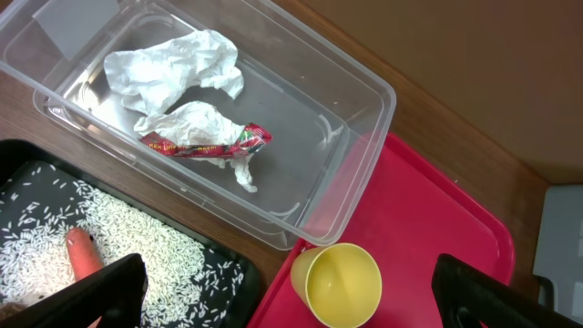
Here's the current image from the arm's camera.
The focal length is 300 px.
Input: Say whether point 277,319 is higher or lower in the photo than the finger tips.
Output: Point 277,319 is lower in the photo.
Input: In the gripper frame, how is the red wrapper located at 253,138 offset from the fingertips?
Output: Move the gripper 3.9 centimeters to the left, 3.6 centimeters down and 21.3 centimeters forward.
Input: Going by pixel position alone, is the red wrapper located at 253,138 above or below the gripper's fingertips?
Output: In the image, the red wrapper located at 253,138 is above the gripper's fingertips.
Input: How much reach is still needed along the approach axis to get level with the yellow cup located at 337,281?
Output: The yellow cup located at 337,281 is 16.1 centimeters ahead.
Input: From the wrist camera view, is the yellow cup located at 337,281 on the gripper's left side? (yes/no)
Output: no
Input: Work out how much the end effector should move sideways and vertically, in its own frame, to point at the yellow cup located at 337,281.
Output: Aligning the claw with the yellow cup located at 337,281 in the gripper's own frame takes 5.0 centimeters to the right and 18.2 centimeters down.
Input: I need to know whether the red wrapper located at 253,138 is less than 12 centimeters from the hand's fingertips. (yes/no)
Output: no
